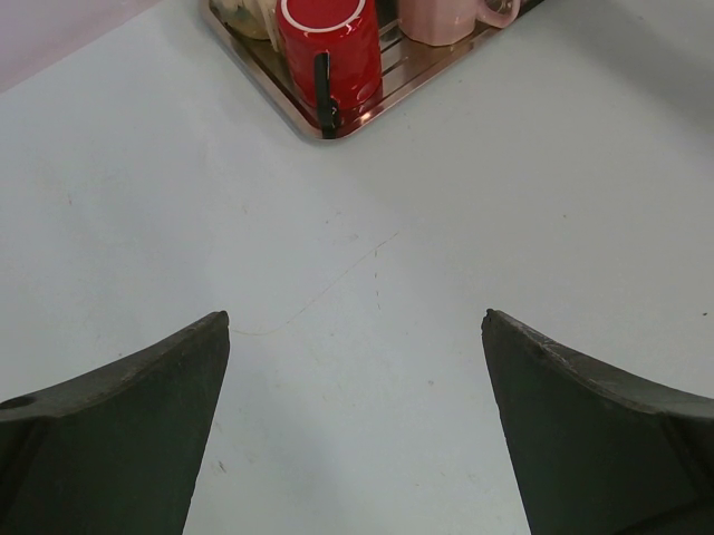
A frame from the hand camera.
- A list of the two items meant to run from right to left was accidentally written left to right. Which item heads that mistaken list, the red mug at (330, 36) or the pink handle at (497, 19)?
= the red mug
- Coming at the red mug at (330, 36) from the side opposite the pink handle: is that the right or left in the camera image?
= left
